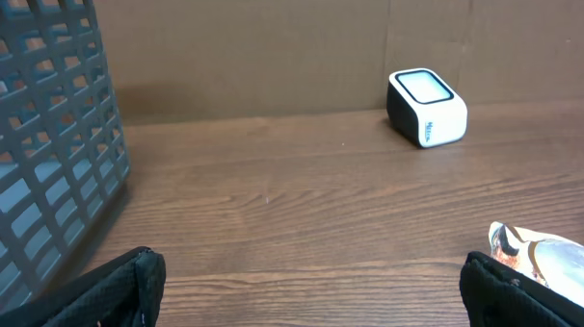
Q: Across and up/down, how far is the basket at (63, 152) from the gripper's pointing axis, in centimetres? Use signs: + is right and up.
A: -21.1, -4.3
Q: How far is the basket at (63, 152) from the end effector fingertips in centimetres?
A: 27.3
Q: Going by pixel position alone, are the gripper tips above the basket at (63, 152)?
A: no
